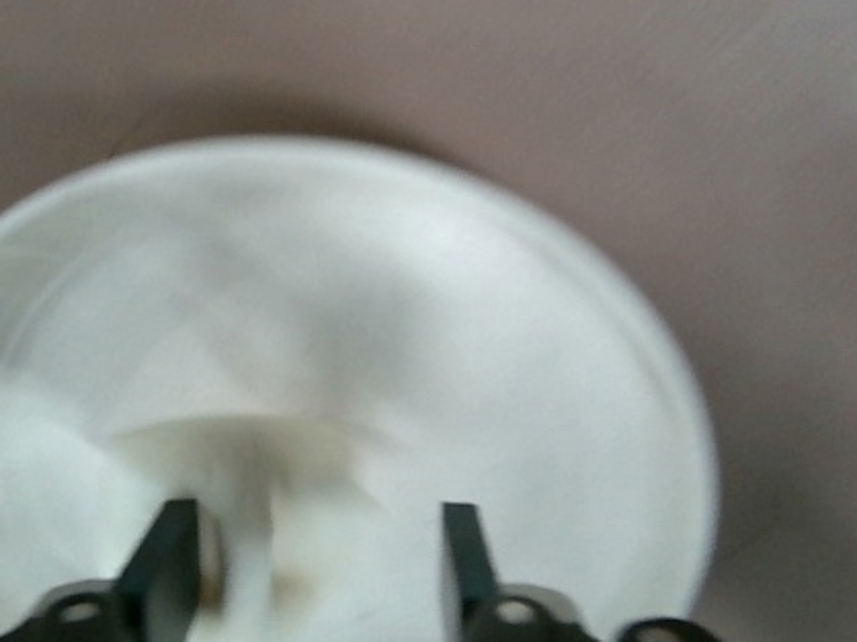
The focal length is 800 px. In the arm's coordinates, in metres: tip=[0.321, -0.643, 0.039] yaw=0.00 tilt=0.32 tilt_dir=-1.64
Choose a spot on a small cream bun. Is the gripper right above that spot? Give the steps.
Small cream bun: pixel (257, 530)
Going straight down, the gripper lands at: (329, 460)
Gap right in the image ≈ -0.016 m
Gap up in the image ≈ -0.005 m
Image right, in the arm's axes = (cos(yaw), sin(yaw)) = (cos(0.00), sin(0.00)) = (1.000, 0.000)
Image up, in the arm's axes = (-sin(yaw), cos(yaw)) = (0.000, 1.000)
Move = gap right × image right + gap up × image up = -0.016 × (1.000, 0.000) + (-0.005) × (0.000, 1.000) = (-0.016, -0.005) m
Goal = tip + move = (0.321, -0.643) + (-0.016, -0.005) = (0.305, -0.648) m
Distance to move = √((-0.016)² + (-0.005)²) = 0.017 m
Lined up (within 0.02 m)? 0.017 < 0.02, so yes
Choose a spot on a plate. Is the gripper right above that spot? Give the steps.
Plate: pixel (525, 329)
Going straight down, the gripper lands at: (329, 460)
Gap right in the image ≈ 0.047 m
Gap up in the image ≈ 0.037 m
Image right, in the arm's axes = (cos(yaw), sin(yaw)) = (cos(0.00), sin(0.00)) = (1.000, 0.000)
Image up, in the arm's axes = (-sin(yaw), cos(yaw)) = (0.000, 1.000)
Move = gap right × image right + gap up × image up = 0.047 × (1.000, 0.000) + 0.037 × (0.000, 1.000) = (0.047, 0.037) m
Goal = tip + move = (0.321, -0.643) + (0.047, 0.037) = (0.368, -0.606) m
Distance to move = √(0.047² + 0.037²) = 0.060 m
Lined up (within 0.02 m)? 0.060 ≥ 0.02, so no
